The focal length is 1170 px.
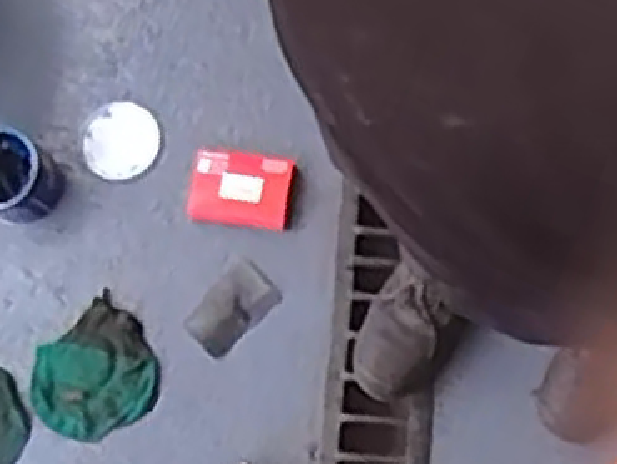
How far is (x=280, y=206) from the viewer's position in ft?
4.838

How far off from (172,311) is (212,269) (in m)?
0.072

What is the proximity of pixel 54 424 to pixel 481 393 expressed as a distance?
1.724 ft

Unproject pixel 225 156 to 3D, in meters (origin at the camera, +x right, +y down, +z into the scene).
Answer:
(-0.101, -0.095, 1.484)

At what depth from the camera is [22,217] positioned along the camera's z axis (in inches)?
58.76

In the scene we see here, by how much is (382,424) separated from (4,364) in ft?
1.556

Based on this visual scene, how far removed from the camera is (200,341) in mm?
1478

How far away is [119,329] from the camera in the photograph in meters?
1.487

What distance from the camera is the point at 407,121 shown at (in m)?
0.402

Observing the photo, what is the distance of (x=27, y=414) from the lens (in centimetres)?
148.2

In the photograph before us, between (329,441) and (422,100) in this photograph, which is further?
(329,441)

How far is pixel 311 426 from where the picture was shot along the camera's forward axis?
1436 millimetres

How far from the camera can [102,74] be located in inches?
61.70

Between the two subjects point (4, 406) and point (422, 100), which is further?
point (4, 406)

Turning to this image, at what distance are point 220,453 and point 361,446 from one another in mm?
171

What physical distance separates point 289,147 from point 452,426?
16.02 inches

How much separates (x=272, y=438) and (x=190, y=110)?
0.435 m

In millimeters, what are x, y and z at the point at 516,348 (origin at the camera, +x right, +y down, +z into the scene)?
(256, 143, 1416)

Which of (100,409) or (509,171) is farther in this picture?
(100,409)

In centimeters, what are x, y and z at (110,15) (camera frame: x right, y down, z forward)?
(-25.8, -28.5, 158.9)

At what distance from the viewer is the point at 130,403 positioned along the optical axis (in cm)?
145.9
